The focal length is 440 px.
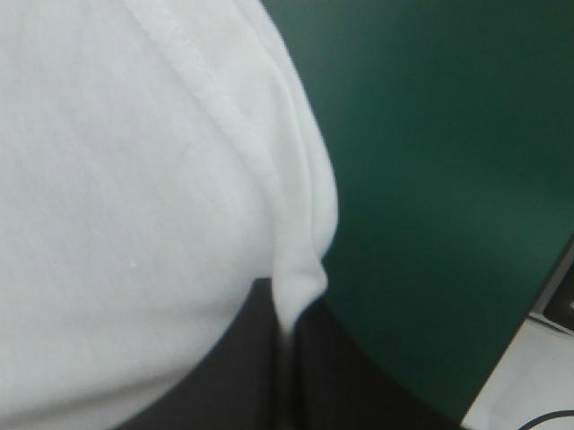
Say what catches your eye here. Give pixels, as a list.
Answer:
- hem [296,269]

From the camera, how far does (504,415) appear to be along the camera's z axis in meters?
0.29

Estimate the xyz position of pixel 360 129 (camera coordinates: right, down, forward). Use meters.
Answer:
(0.022, -0.018, 0.123)

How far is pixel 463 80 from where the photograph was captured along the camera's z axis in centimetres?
12.1

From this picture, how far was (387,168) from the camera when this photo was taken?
4.83 inches

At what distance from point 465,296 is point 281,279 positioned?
0.06m

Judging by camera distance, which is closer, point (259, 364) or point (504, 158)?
point (259, 364)

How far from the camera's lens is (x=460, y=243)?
0.407ft

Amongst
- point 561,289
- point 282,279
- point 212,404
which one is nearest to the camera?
point 212,404

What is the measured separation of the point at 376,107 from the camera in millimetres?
122

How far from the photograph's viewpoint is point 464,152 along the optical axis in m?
0.12

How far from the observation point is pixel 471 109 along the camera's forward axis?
0.398 feet

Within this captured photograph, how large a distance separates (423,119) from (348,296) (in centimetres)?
5.4

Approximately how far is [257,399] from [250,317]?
1.09 inches

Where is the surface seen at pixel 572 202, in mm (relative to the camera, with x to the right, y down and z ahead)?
(82, 3, 127)

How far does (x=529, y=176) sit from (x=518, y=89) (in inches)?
0.95

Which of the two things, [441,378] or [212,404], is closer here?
[212,404]

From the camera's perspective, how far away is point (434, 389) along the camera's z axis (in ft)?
0.44
